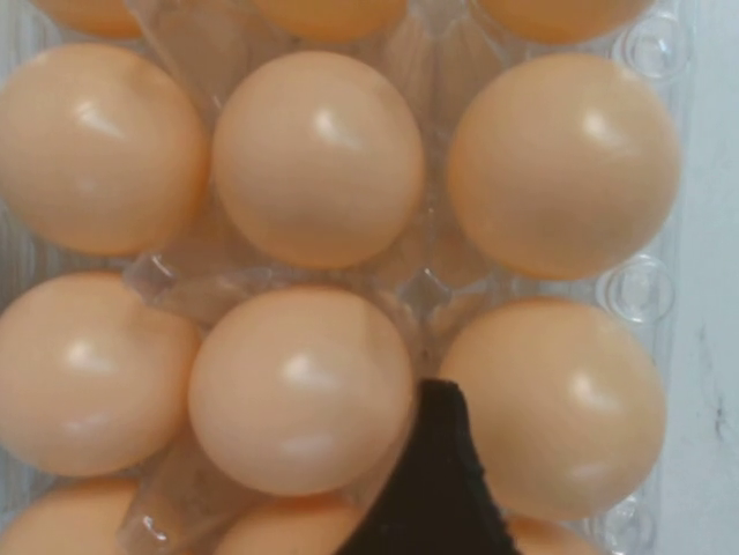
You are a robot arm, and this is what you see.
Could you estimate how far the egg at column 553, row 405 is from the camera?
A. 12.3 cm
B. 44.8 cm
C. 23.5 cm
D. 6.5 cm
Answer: A.
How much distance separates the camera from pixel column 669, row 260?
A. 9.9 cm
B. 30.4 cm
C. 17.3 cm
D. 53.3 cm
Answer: C.
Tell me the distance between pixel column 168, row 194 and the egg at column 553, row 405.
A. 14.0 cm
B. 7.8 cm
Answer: B.
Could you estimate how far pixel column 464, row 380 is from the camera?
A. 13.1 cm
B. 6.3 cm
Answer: A.
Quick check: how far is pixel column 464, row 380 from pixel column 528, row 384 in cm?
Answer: 1.2 cm.
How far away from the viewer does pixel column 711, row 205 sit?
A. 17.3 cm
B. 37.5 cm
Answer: A.
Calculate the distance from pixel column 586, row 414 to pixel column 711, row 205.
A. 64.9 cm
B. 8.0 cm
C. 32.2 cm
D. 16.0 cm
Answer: B.
